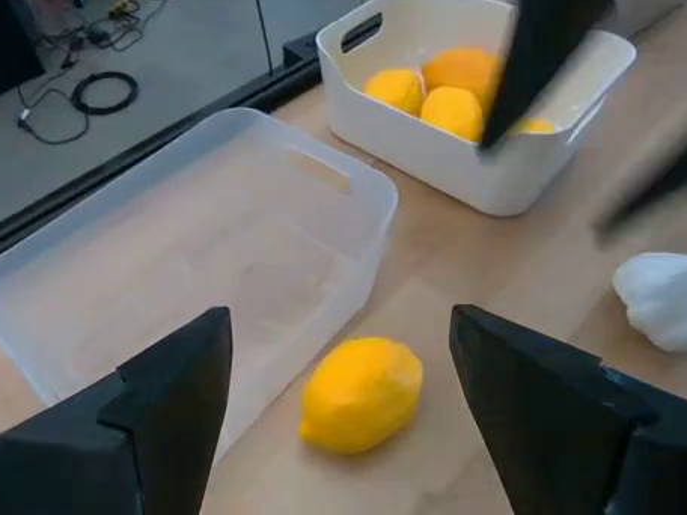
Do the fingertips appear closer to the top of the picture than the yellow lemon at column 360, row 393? Yes.
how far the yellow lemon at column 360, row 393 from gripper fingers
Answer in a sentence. The Euclidean distance from the gripper fingertips to the yellow lemon at column 360, row 393 is 136 mm.
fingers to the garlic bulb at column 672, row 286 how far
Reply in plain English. Distance from the fingertips to the garlic bulb at column 672, row 286: 245 mm.
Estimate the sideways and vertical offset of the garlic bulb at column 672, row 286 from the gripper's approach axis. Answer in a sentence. In the gripper frame, pointing the fingers straight at the garlic bulb at column 672, row 286 calls for a shift of 193 mm right and 53 mm down.
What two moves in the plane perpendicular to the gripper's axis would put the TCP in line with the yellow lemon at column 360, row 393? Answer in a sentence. The sideways and vertical offset from the gripper's axis to the yellow lemon at column 360, row 393 is 22 mm right and 90 mm down.
